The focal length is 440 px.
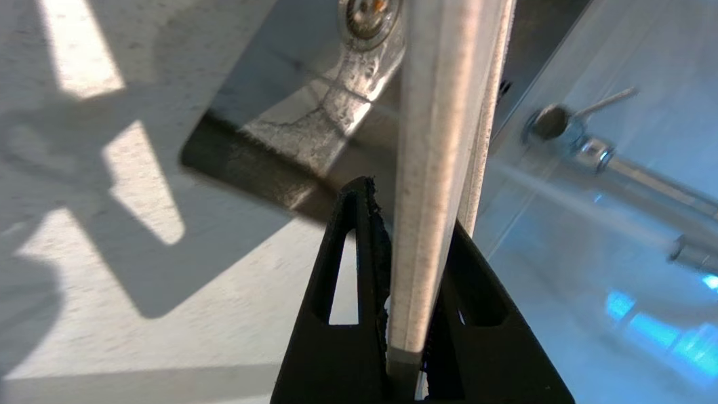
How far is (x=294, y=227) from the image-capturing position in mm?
368

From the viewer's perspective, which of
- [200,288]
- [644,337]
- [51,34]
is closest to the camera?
[51,34]

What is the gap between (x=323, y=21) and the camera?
0.550 metres

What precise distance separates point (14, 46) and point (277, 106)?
39.4cm

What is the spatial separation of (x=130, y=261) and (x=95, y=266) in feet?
0.068

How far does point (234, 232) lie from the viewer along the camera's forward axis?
32.2 centimetres

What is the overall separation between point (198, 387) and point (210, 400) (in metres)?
0.030

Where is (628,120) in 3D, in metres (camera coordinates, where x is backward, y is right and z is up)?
(-0.610, 0.373, 0.114)

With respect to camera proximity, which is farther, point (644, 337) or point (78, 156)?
point (644, 337)

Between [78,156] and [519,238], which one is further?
[519,238]

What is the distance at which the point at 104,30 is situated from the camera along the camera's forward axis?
0.202 metres

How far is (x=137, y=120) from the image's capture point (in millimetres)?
233

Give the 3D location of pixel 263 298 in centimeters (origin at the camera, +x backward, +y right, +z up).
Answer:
(-38.8, -8.7, -8.7)

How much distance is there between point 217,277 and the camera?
33.4cm

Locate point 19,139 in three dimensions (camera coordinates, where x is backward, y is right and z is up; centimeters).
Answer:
(-19.9, -16.1, 3.0)

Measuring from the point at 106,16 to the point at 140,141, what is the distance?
0.218 ft

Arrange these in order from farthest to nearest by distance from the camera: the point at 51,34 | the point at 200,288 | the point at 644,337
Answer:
the point at 644,337 → the point at 200,288 → the point at 51,34

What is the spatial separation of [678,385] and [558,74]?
16.14 inches

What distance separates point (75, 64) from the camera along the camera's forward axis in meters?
0.200

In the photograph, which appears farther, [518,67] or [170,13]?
[518,67]

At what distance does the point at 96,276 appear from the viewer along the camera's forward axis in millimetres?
262

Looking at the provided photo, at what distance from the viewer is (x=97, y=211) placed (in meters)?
0.243

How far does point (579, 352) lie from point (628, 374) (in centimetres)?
5.8
